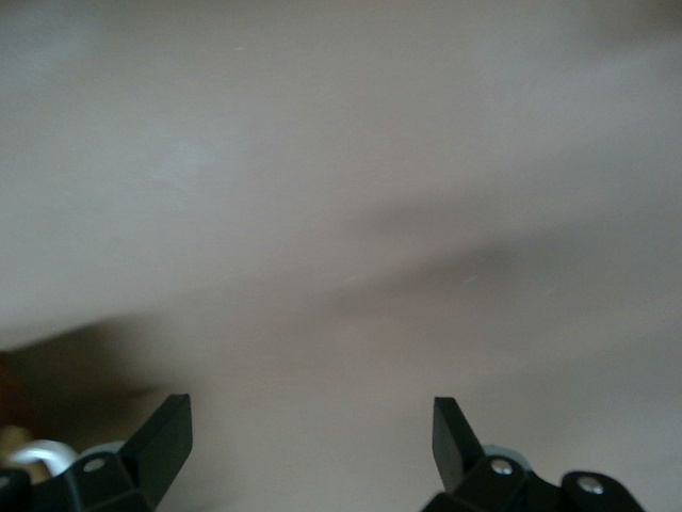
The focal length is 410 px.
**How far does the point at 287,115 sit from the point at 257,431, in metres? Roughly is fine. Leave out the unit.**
0.35

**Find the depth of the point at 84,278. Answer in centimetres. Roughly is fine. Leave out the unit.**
44

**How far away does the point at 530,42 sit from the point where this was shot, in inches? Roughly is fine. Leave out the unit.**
16

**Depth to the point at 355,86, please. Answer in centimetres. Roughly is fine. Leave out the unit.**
41

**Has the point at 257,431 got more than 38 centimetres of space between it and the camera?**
Yes

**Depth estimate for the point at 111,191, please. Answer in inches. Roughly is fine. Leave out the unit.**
17

